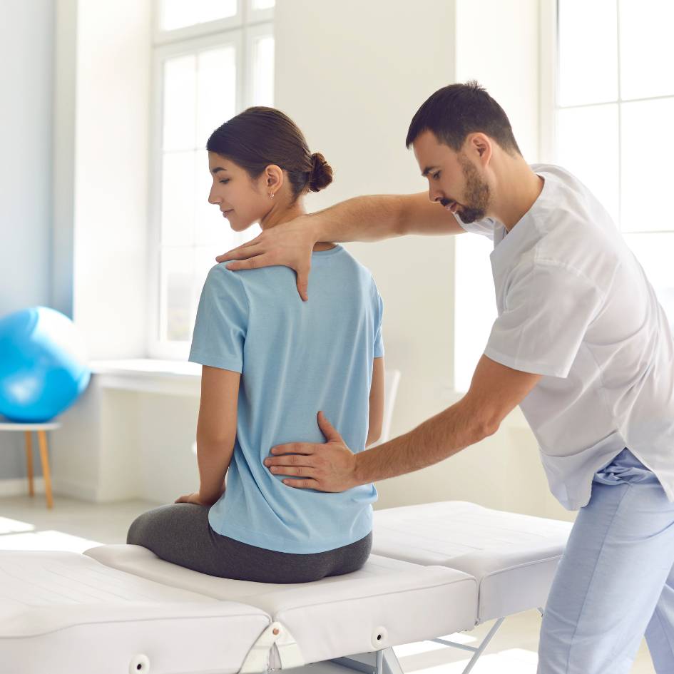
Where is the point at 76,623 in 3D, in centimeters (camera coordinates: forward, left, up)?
(131, 36, -39)

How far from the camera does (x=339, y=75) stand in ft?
13.3

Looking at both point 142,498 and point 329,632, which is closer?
point 329,632

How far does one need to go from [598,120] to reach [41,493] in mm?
3663

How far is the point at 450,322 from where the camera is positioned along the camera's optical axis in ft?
12.0

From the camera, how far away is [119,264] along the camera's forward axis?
18.3 feet

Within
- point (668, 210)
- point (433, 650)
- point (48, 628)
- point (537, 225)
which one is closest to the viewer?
point (48, 628)

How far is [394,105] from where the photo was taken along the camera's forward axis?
3.85 metres

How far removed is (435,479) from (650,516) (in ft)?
7.21

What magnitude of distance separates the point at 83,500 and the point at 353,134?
2.61 metres

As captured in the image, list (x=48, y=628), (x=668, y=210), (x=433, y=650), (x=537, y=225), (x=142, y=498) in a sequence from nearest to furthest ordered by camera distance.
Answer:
(x=48, y=628)
(x=537, y=225)
(x=433, y=650)
(x=668, y=210)
(x=142, y=498)

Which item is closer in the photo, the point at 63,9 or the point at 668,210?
the point at 668,210

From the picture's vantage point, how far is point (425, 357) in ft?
12.3

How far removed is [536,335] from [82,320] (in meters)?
4.28

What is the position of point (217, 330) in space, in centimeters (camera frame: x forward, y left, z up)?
(155, 19, 1)

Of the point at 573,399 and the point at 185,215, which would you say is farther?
the point at 185,215

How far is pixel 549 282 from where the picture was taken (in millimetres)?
1441

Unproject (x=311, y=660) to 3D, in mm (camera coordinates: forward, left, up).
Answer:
(1462, 39, -493)

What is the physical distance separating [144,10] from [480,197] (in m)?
4.63

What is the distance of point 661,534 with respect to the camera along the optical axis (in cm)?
155

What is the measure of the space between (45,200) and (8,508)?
1777 millimetres

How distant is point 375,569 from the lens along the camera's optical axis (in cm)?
175

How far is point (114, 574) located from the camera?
166cm
